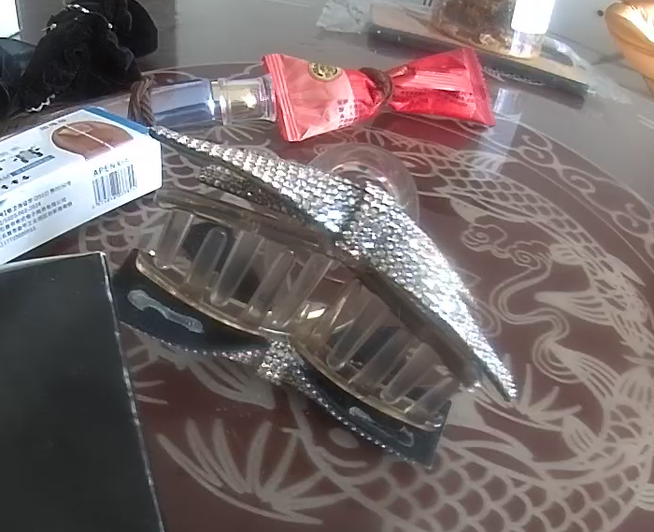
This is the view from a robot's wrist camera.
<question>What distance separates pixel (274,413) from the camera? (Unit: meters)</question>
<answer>0.139 m</answer>
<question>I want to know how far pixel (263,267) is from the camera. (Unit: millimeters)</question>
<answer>128 mm</answer>
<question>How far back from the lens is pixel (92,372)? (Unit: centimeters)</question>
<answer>8.6 cm</answer>
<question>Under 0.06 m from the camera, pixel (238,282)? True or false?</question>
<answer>false</answer>
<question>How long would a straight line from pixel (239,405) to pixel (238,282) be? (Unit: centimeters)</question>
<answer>3.2 cm</answer>
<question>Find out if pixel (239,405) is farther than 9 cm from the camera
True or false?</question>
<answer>true</answer>
